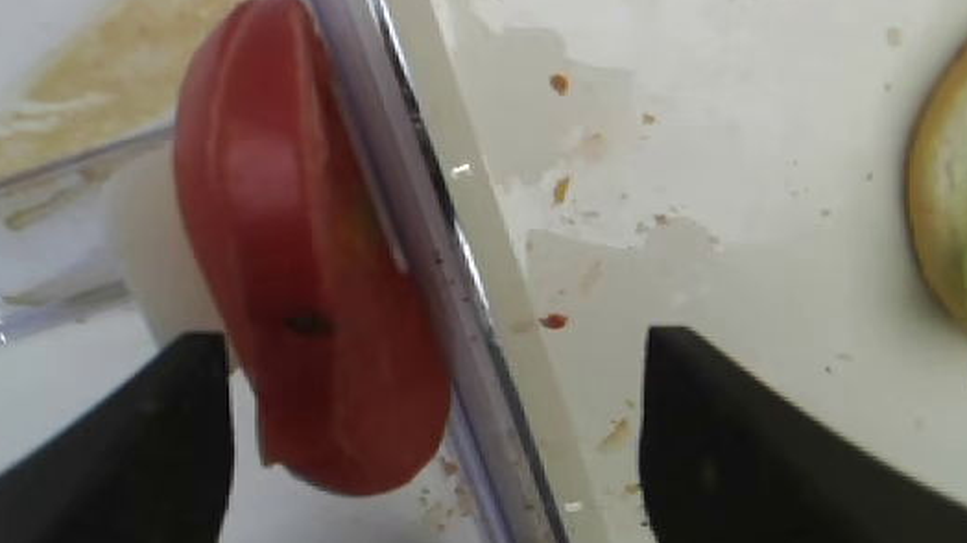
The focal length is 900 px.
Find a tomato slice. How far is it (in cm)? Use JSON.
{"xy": [329, 329], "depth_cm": 13.8}
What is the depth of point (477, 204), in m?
0.197
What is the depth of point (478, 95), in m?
0.191
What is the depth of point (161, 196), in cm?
14.1
